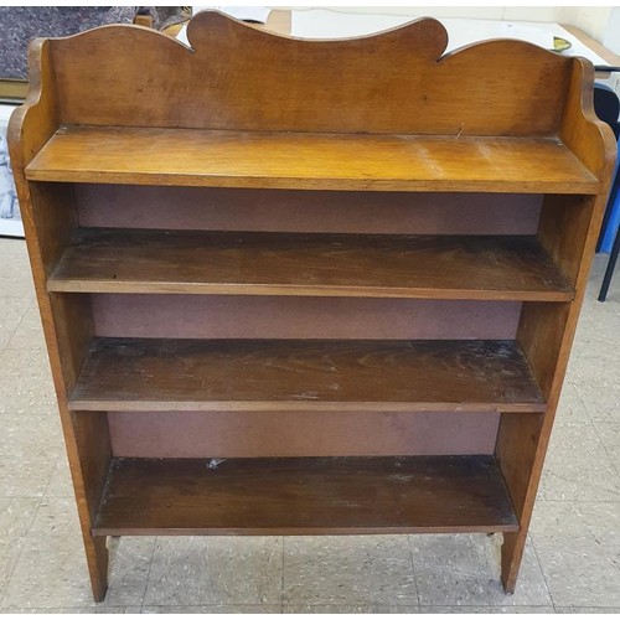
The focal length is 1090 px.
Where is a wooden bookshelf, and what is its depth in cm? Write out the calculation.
Location: (308, 275)
Edge pixels: (35, 270), (585, 280)
Apparent size = sqrt((585 - 35)^2 + (280 - 270)^2) = 550 px
Actual size ≈ 97.9 cm
Depth = focal length * actual size / apparent size = 1090 * 97.9 / 550 = 194.0 cm
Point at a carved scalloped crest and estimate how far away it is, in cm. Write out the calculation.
Location: (309, 81)
Edge pixels: (36, 71), (582, 86)
Apparent size = sqrt((582 - 36)^2 + (86 - 71)^2) = 546 px
Actual size ≈ 90.0 cm
Depth = focal length * actual size / apparent size = 1090 * 90.0 / 546 = 179.7 cm
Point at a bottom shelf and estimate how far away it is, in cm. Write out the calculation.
Location: (301, 496)
Edge pixels: (104, 496), (506, 496)
Apparent size = 506 - 104 = 402 px
Actual size ≈ 80.8 cm
Depth = focal length * actual size / apparent size = 1090 * 80.8 / 402 = 219.1 cm
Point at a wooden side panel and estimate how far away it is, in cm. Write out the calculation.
Location: (58, 313)
Edge pixels: (34, 45), (103, 595)
Apparent size = sqrt((103 - 34)^2 + (595 - 45)^2) = 554 px
Actual size ≈ 93.5 cm
Depth = focal length * actual size / apparent size = 1090 * 93.5 / 554 = 184.0 cm
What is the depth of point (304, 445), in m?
2.283
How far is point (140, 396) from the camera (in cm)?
194.3
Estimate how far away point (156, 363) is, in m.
2.030
